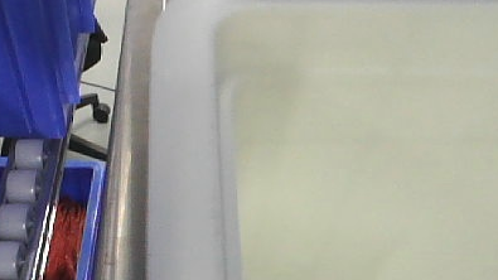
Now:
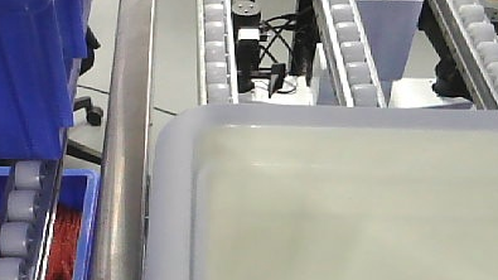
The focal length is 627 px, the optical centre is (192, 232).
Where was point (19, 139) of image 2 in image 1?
[19, 112]
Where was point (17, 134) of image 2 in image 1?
[17, 109]
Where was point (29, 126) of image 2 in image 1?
[31, 101]
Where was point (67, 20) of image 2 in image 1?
out of view
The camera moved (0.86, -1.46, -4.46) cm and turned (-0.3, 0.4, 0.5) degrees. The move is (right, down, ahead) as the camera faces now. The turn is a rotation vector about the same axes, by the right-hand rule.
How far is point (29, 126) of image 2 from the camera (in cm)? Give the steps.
Same point in image 1: (31, 101)
Lens distortion: small
With the camera's turn undone = (31, 101) rotated by (0.3, -0.4, -0.5) degrees = (25, 99)
Shift in y = 99 - 126 = -27 px
Pixels from centre = 99 - 232 = -133 px
Depth = (focal length * move down - pixels from centre * move ahead) / shift = (627 * (-1.46) - (-133) * (-4.46)) / (-27) = (-915.42 - 593.18) / (-27) = -1508.6 / (-27) = 55.9 cm
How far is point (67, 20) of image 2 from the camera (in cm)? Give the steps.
Same point in image 1: out of view, so can't triangulate
Depth by eye ~ 58.6 cm
